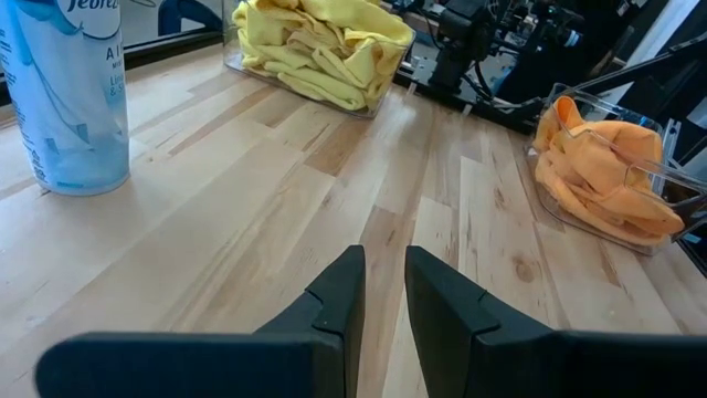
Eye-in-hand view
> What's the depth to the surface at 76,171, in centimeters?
23.6cm.
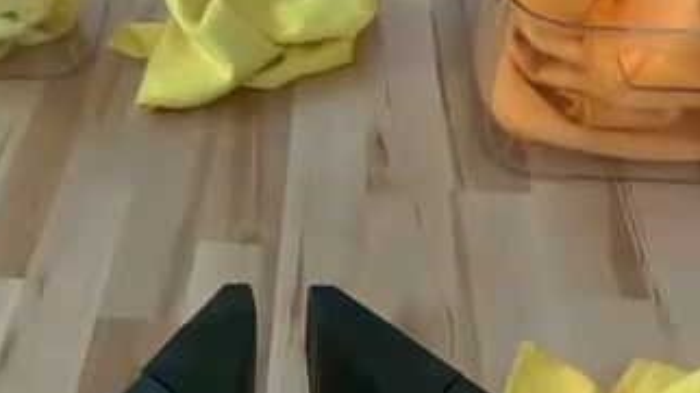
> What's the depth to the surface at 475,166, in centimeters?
41.4cm.
